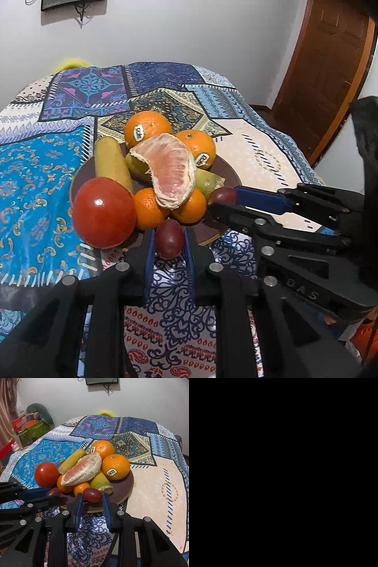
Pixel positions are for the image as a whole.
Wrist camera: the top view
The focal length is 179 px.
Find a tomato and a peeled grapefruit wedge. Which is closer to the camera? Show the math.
Tomato: pixel (103, 212), depth: about 10.5 cm
Peeled grapefruit wedge: pixel (172, 171), depth: about 14.6 cm
Depths: 10.5 < 14.6
Answer: tomato
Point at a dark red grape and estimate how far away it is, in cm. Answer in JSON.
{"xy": [169, 238], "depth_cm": 11.7}
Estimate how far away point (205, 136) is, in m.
0.211
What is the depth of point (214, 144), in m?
0.216
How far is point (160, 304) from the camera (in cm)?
12.9
